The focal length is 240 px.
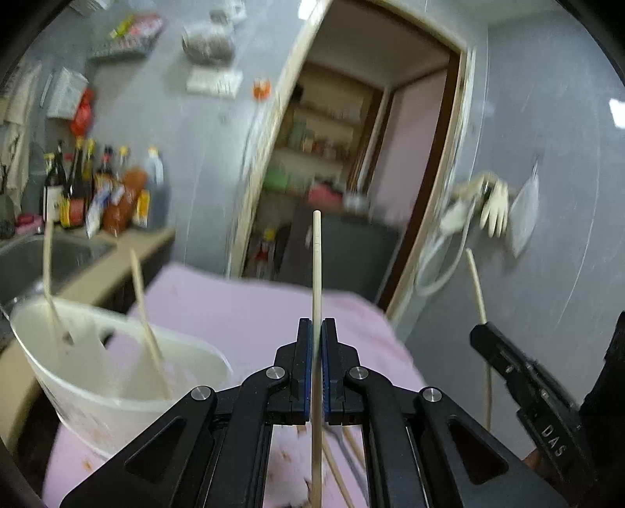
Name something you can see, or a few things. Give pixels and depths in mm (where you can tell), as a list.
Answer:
- pink cloth (242, 309): 408 mm
- white bucket (78, 391)

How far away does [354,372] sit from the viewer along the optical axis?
77 mm

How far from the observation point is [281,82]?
60.2 centimetres

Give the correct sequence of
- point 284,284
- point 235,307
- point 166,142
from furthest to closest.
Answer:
point 284,284, point 166,142, point 235,307

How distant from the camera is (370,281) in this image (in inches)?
54.54

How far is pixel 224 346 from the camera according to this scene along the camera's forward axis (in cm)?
31.2

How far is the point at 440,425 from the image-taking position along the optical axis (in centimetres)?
4.9

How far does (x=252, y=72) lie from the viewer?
0.56m

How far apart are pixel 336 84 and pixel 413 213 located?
1606 millimetres

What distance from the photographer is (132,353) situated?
0.743ft

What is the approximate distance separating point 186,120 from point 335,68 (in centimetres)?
170.5

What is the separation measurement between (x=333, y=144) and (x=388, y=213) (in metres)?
0.90

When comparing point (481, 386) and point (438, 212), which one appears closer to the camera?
point (481, 386)

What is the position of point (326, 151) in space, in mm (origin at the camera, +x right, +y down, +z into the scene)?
(114, -977, 1938)

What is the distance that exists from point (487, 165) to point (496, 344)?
3.278 feet

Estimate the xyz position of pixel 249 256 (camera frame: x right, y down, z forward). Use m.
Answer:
(-0.514, -0.056, 1.862)

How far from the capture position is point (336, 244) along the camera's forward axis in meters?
1.23

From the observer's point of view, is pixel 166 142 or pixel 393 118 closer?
pixel 166 142
